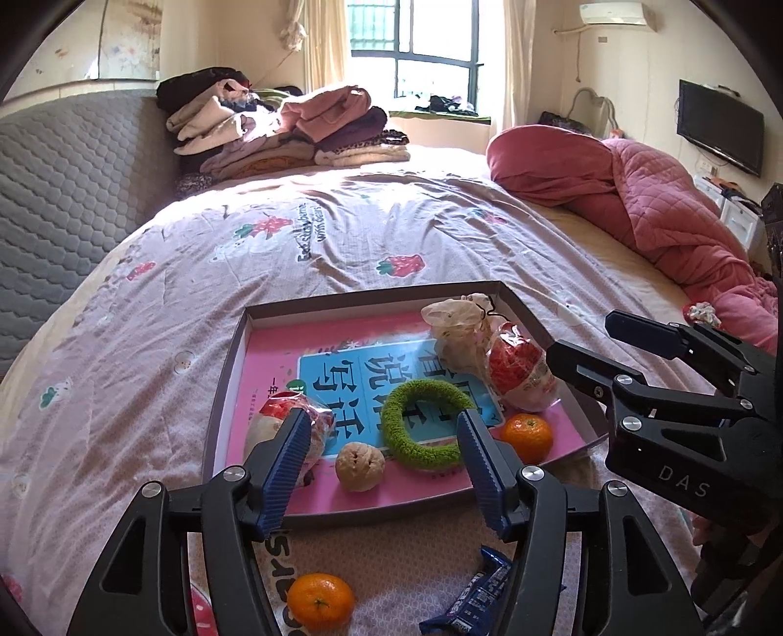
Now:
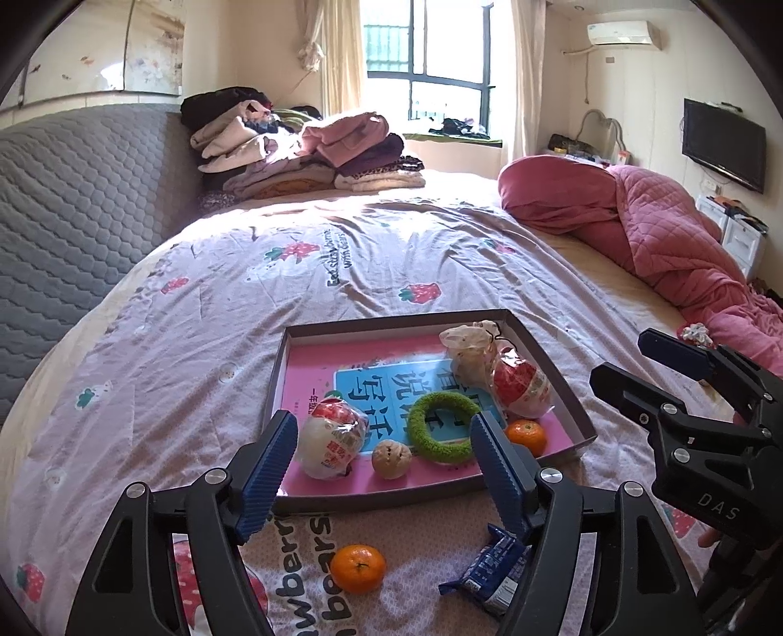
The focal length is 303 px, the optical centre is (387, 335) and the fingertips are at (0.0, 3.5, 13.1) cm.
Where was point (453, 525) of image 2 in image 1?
[438, 546]
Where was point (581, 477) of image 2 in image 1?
[592, 480]
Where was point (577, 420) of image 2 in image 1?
[588, 414]
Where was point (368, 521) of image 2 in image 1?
[334, 542]
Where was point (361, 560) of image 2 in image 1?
[321, 596]
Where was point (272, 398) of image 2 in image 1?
[224, 391]
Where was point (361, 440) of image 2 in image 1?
[322, 441]
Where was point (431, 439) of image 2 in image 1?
[410, 440]
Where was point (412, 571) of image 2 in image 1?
[388, 604]
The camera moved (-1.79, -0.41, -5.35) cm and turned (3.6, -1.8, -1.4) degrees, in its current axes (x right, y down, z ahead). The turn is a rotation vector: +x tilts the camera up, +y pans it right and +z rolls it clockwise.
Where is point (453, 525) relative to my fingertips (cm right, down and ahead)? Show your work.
In image 1: (438, 546)
Lens distortion: too large to triangulate
Depth by eye ~ 19.9 cm
Right of the camera ~ 5.2 cm
Down from the camera ~ 14.8 cm
Offset = (right, down, depth) - fingertips = (5.2, 14.8, 19.9) - (0.0, 3.5, 13.1) = (5.2, 11.3, 6.8) cm
Is that point where the fingertips would close? no
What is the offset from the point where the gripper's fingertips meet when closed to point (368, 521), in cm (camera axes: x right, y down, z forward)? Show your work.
In image 1: (334, 542)
Lens distortion: too large to triangulate
Depth by eye ~ 20.4 cm
Right of the camera ~ -1.4 cm
Down from the camera ~ 14.5 cm
Offset = (right, down, depth) - fingertips = (-1.4, 14.5, 20.4) - (0.0, 3.5, 13.1) = (-1.4, 11.0, 7.3) cm
Is that point where the fingertips would close? no
